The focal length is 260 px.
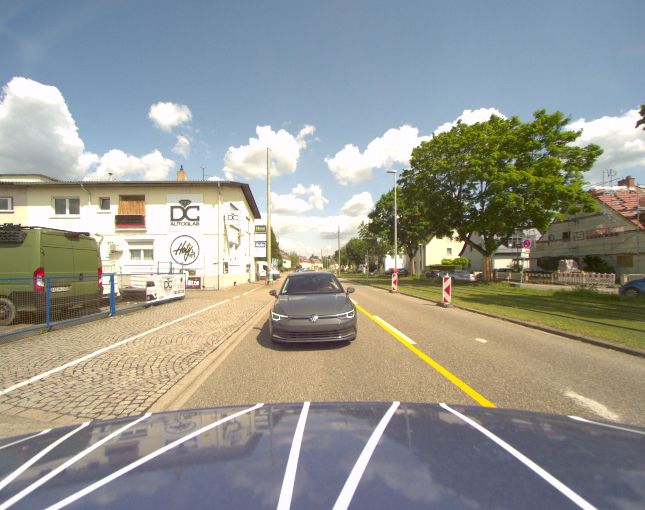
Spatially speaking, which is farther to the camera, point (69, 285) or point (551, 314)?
point (551, 314)

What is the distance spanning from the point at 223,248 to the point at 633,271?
116ft

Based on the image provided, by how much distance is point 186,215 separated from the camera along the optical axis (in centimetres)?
1743

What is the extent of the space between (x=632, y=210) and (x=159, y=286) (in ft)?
124

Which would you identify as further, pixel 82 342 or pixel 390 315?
pixel 390 315

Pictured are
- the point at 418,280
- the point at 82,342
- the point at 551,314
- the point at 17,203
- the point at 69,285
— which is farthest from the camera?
the point at 418,280

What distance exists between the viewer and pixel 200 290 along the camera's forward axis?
1732cm

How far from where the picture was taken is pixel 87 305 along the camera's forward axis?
300 inches

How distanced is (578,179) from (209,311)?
26.5m

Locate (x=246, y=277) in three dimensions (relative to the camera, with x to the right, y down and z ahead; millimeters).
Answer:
(-7116, 2120, 24034)

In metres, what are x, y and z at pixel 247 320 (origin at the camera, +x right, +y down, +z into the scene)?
(-2.42, 2.10, 8.24)

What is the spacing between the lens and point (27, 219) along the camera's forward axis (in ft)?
55.5

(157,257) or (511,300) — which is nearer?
(511,300)

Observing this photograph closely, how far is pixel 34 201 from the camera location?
17007 mm

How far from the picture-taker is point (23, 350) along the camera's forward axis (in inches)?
189

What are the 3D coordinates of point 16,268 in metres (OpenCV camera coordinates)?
(-7.60, 0.33, 6.11)

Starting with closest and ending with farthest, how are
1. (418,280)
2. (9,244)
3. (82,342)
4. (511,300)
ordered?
(82,342), (9,244), (511,300), (418,280)

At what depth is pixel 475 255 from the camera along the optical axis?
157 ft

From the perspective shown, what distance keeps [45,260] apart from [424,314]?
11.3 meters

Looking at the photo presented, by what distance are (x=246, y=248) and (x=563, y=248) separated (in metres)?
35.4

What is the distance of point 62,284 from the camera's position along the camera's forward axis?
5.97 meters

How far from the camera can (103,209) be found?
1754cm

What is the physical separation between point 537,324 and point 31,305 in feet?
43.7
